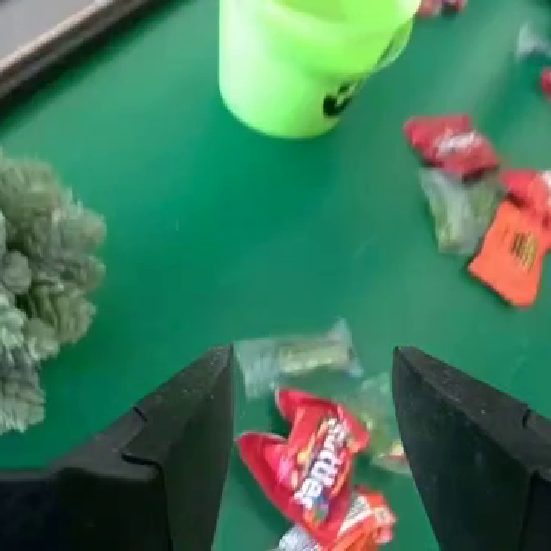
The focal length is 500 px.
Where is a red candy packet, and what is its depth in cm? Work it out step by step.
Location: (299, 466)
Opposite edges: (274, 502), (350, 414)
Span in the image = √((350 - 274)² + (502 - 414)²) = 116 px
Physical span ≈ 6.5 cm
Depth = focal length · physical span / span in the image = 500 · 6.5 / 116 = 28.0 cm
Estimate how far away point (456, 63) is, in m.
0.51
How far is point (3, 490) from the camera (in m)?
0.04
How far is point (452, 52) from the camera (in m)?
0.52
